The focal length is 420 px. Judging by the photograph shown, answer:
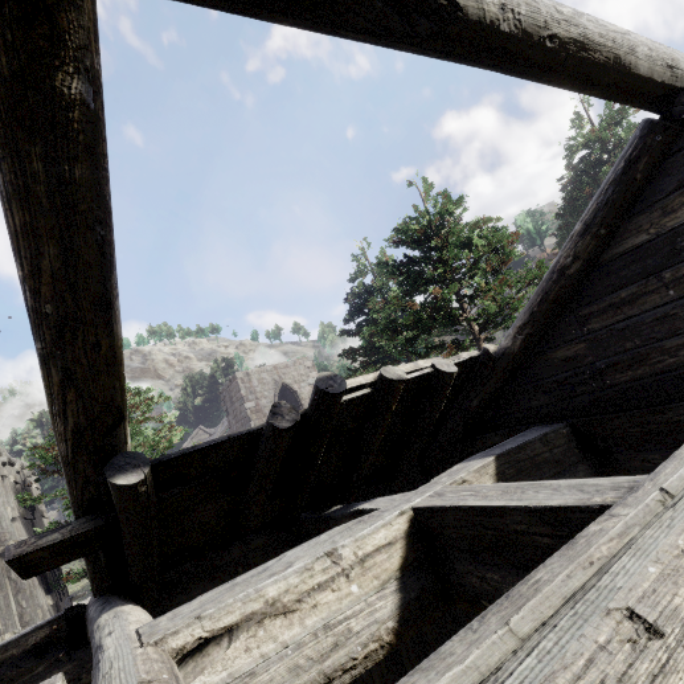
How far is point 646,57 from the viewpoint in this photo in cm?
340

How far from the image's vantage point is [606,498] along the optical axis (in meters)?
2.09

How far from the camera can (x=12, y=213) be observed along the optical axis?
1.92 metres

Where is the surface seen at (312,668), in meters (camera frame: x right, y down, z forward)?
(-0.18, 1.98, 2.44)

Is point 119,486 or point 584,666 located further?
point 119,486

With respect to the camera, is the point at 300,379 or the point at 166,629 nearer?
the point at 166,629

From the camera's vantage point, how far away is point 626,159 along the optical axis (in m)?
4.10

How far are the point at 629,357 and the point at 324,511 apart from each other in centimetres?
359

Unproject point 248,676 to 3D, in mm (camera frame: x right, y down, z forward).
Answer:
(-546, 1938, 2312)

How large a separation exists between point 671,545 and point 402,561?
1983 millimetres

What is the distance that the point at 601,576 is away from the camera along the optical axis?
1350mm

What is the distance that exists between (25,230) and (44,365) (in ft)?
2.69

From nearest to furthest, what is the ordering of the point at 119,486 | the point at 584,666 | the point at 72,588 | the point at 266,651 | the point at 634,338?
the point at 584,666
the point at 266,651
the point at 119,486
the point at 634,338
the point at 72,588

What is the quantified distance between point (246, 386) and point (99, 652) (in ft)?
84.2

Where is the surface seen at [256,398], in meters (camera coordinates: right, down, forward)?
(-5.72, 3.88, 27.46)

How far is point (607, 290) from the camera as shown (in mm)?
4435

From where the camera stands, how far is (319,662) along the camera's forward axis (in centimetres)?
247

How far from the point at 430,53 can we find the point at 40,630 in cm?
562

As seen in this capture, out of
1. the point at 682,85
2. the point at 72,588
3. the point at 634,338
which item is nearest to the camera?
the point at 682,85

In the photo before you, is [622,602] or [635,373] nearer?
[622,602]

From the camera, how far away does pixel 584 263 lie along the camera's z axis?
4.50 meters

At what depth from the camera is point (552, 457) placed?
168 inches

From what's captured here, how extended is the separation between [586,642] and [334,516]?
3.35 metres
